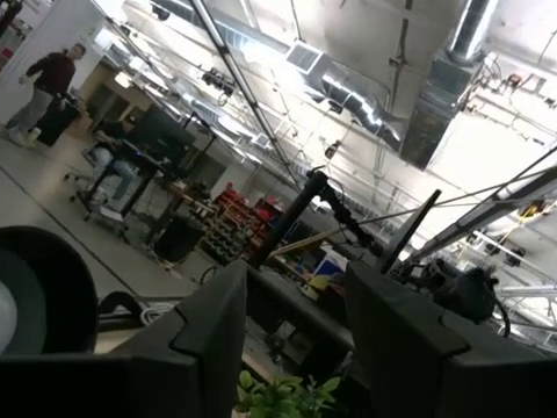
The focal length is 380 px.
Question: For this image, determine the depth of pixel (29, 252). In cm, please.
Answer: roughly 22.3 centimeters

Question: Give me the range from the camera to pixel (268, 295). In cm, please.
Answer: roughly 114.7 centimeters

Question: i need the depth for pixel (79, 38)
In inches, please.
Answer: roughly 165.2 inches

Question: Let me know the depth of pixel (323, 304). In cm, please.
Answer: roughly 137.5 centimeters

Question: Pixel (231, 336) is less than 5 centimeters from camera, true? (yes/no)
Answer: no

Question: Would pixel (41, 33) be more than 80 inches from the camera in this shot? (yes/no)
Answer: yes

